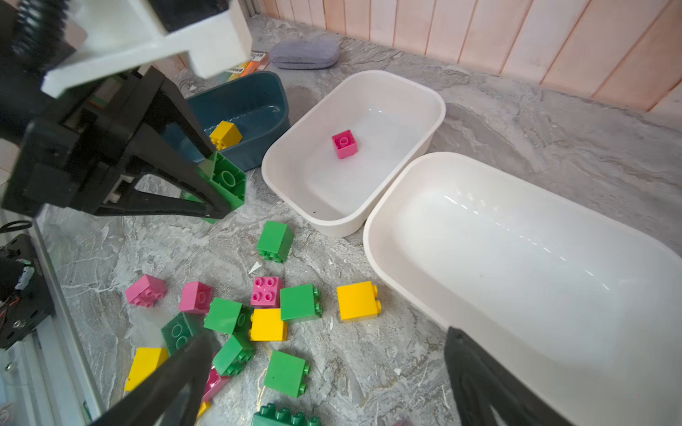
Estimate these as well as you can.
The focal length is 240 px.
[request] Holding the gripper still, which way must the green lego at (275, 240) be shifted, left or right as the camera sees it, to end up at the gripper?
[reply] Right
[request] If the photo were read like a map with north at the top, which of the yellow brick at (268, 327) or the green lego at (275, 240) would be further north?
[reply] The green lego
